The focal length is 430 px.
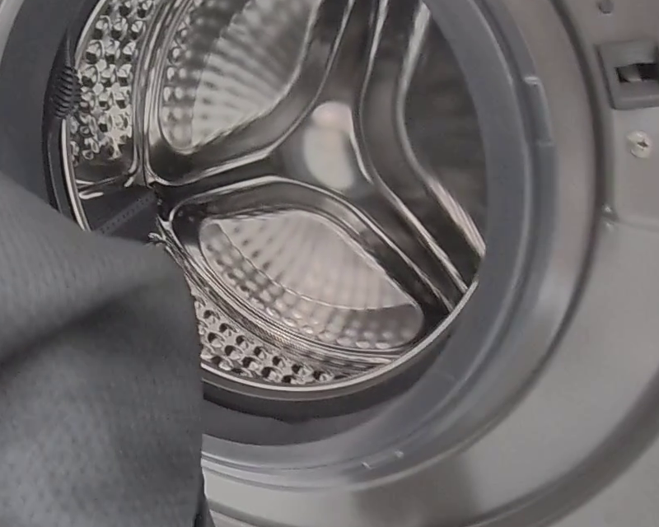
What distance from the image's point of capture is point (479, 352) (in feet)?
0.576

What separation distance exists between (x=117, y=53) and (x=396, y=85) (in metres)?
0.298

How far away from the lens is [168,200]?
55.5 cm

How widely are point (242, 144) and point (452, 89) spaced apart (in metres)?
0.224

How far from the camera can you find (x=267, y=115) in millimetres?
469

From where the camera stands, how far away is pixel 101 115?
18.23 inches

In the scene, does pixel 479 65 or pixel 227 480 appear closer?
pixel 479 65

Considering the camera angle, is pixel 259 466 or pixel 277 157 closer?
pixel 259 466

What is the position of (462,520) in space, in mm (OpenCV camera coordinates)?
(75, 120, 197)

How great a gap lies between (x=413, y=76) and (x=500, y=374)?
333mm

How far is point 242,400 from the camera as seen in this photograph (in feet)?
0.989

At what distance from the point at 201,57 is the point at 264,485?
46.6 cm

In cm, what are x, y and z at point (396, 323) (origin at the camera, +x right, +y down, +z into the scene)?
(7.7, 6.5, 51.0)

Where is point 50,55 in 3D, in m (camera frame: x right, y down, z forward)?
(-0.161, -0.147, 0.235)

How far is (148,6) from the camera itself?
444 millimetres

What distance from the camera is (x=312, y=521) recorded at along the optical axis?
23.1 centimetres

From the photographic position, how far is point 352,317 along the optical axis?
51.4cm

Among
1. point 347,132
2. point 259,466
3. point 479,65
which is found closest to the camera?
point 479,65

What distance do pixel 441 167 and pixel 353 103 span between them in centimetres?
10.1

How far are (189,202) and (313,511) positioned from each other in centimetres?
43.1

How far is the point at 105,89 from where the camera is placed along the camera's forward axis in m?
0.455

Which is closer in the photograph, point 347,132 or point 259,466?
point 259,466

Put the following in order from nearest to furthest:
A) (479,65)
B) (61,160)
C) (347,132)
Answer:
(479,65) → (61,160) → (347,132)
